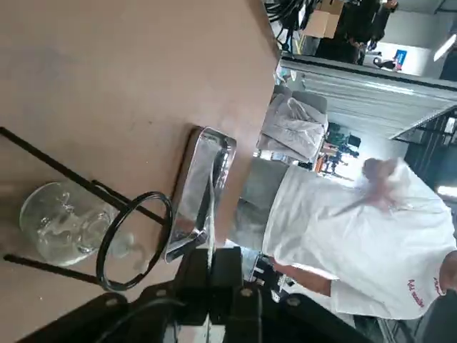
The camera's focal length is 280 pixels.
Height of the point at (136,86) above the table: 0 mm
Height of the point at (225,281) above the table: 215 mm
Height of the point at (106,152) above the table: 0 mm
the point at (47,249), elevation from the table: 44 mm
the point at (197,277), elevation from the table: 203 mm
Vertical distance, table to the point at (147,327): 204 mm
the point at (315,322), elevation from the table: 250 mm
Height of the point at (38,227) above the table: 25 mm
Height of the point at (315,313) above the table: 250 mm
